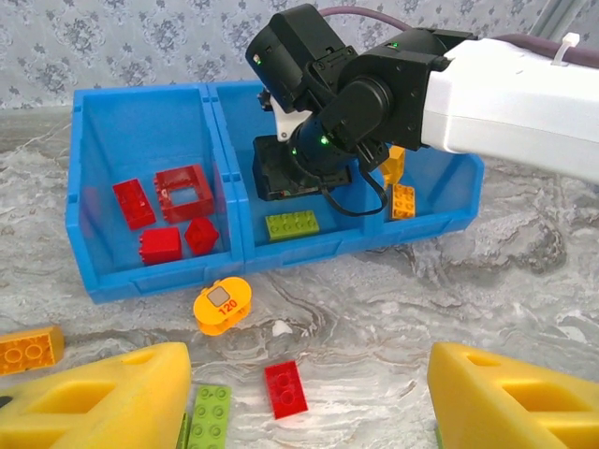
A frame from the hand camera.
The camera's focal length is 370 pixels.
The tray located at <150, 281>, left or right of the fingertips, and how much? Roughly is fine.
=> 16 centimeters left
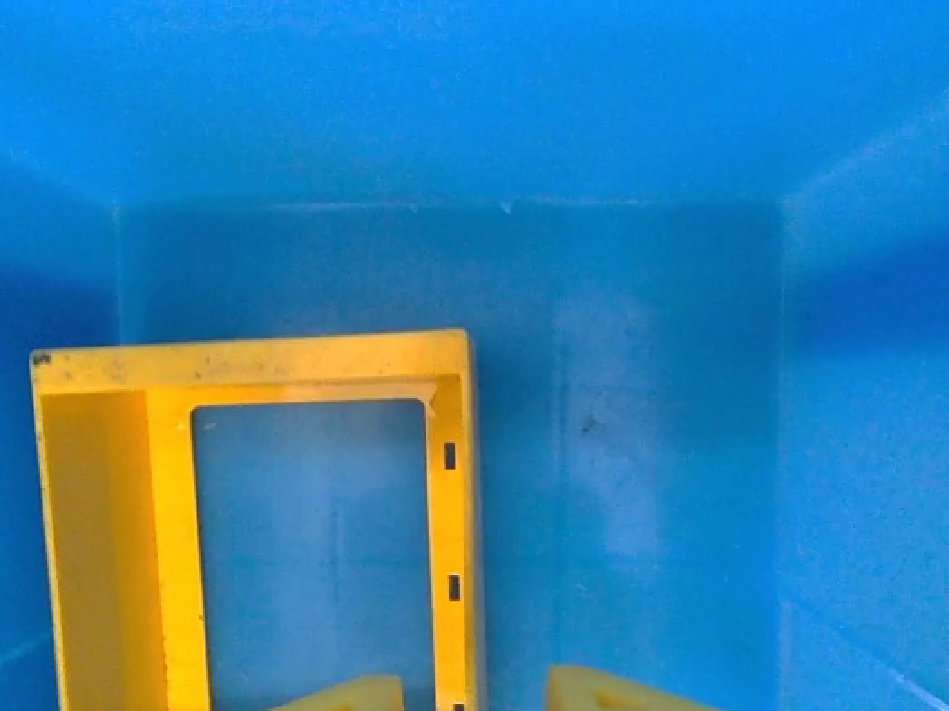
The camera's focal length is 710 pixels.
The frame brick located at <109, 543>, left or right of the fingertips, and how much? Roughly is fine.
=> 6 centimeters left
